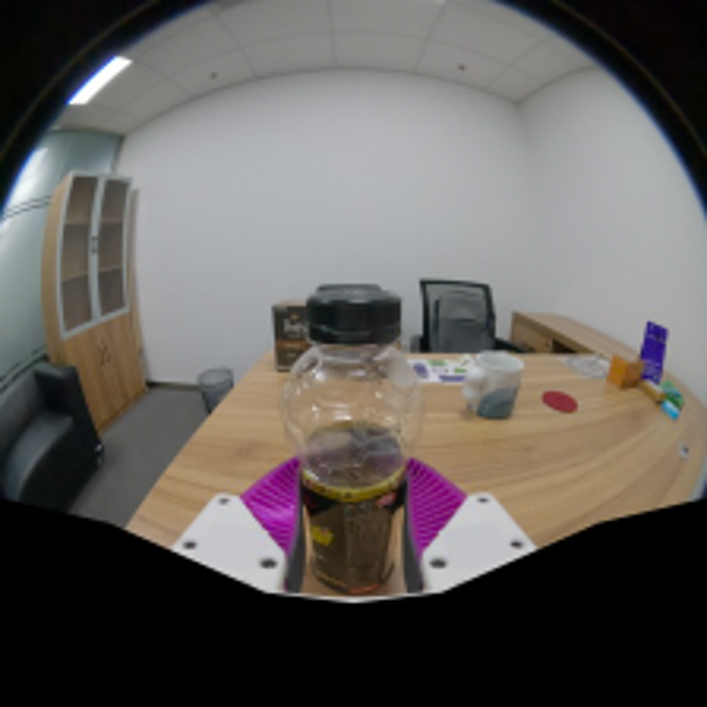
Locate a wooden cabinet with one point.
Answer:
(96, 285)

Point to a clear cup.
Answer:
[497,383]

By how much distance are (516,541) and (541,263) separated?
2223 mm

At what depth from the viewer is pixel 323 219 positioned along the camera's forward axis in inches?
63.37

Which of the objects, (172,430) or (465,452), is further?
(172,430)

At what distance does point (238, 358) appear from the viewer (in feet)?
6.269

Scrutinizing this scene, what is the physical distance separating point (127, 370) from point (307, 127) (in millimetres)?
2298

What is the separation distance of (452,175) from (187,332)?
224.3 centimetres

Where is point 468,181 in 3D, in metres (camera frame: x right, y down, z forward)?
(0.779, -1.172, 1.506)

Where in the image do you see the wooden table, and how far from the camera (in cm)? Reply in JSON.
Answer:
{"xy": [538, 452], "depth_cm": 32.0}

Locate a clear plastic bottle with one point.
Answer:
[351,427]

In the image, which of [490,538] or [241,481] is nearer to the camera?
[490,538]

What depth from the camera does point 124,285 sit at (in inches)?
63.64

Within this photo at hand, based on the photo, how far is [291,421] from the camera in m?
0.098

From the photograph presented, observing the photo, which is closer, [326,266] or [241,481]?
[241,481]

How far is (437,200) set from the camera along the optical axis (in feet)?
5.126

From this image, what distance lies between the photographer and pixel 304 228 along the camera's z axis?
1627 mm

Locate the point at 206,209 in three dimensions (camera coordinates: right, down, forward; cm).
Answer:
(-105.0, -100.4, 154.7)

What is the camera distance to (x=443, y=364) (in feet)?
2.131

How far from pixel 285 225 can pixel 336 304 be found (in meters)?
1.784

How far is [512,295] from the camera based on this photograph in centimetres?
176.6
